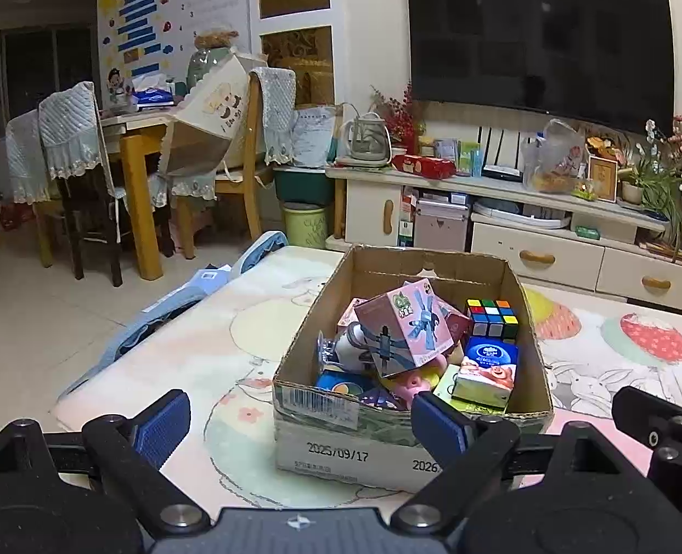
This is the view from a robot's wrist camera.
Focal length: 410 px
Give me the difference in range between the green bin at [305, 225] and the open cardboard box at [341, 439], the first being farther.
Answer: 146 cm
Give me the difference in range between the surface at [527, 199] and the pastel cartoon cloth at [654, 346], the first being farther.
Answer: 89 cm
Give me the difference in range between the surface at [560, 61] and the surface at [565, 335], the first being farther.
Answer: 77 cm
Give me the difference in range between the surface at [170, 182] and the surface at [625, 300], the first being farther.
Answer: 31 cm
Give me the difference in range between the surface at [85, 46] and the surface at [304, 86], the first being farther.
Answer: 104 cm
What's the distance between the green bin at [305, 225] and the open cardboard box at [341, 439]?
Answer: 151 cm
